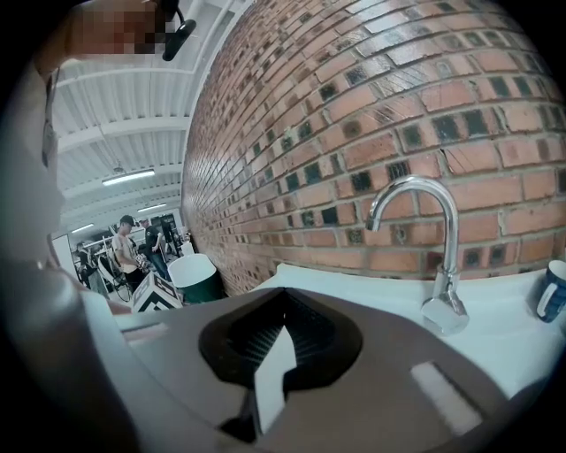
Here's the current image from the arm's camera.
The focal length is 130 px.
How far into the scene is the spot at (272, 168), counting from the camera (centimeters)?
about 44.5 centimeters
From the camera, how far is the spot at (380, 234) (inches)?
about 10.2 inches
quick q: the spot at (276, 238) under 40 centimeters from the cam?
nope
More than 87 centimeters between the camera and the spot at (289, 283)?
nope
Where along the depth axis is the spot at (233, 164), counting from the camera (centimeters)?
about 64.5 centimeters
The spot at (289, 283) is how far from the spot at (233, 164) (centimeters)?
about 63.7 centimeters
